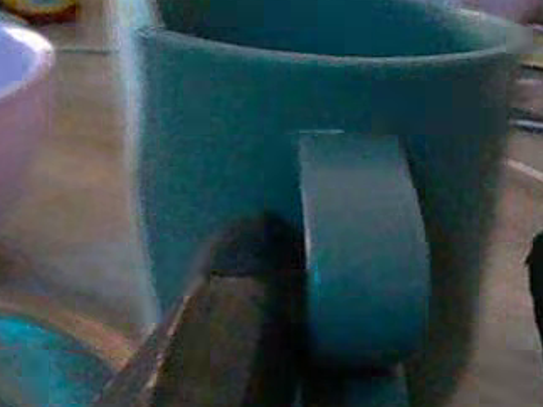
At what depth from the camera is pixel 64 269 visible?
0.671 ft

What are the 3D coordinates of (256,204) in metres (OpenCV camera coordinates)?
(-0.002, 0.000, 0.104)

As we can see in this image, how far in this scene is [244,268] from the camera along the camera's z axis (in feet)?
0.26

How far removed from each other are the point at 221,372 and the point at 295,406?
0.02 meters

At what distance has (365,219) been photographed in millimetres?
77

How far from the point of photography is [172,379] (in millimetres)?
63

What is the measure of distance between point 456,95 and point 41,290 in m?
0.14

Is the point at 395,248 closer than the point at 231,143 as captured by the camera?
Yes

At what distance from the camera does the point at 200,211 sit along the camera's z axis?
0.11 metres

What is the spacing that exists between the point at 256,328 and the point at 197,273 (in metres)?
0.01

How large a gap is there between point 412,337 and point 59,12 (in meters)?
0.49

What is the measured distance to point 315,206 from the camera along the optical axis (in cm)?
7.9

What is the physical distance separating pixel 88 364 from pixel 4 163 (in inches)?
3.24

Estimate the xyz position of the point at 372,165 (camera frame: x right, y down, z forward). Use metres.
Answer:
(0.013, -0.005, 0.086)

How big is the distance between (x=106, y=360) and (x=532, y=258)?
0.281 feet

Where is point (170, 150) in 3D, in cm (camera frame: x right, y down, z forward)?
(-1.6, -0.9, 11.3)

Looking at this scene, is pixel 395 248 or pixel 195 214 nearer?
pixel 395 248

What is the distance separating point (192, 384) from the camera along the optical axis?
63mm

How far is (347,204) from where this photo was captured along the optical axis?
0.260 feet

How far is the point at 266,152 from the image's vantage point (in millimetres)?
101
